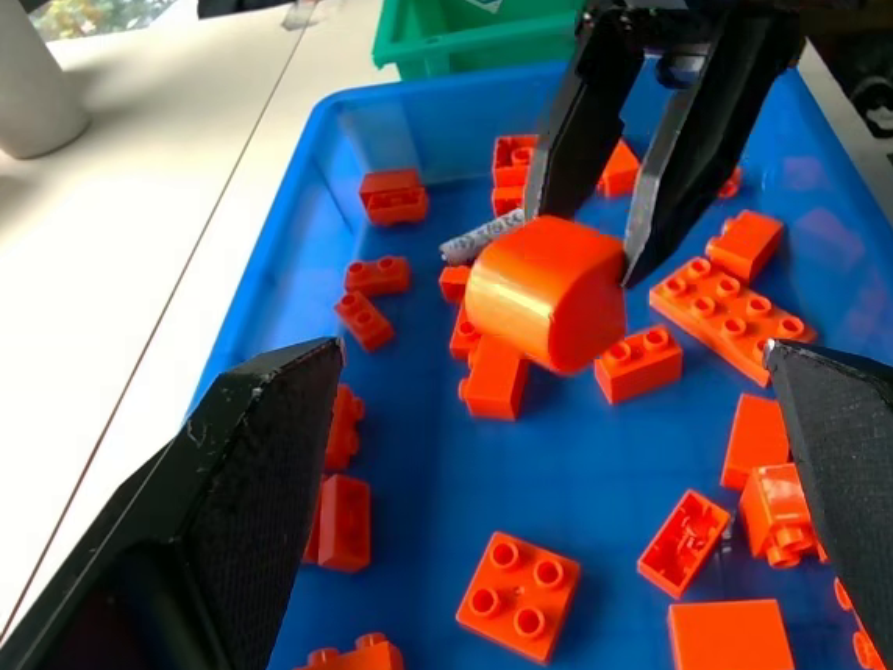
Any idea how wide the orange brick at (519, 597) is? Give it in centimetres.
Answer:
3.0 centimetres
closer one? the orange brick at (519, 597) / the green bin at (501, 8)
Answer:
The orange brick
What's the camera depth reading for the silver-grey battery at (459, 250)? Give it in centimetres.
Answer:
29.0 centimetres
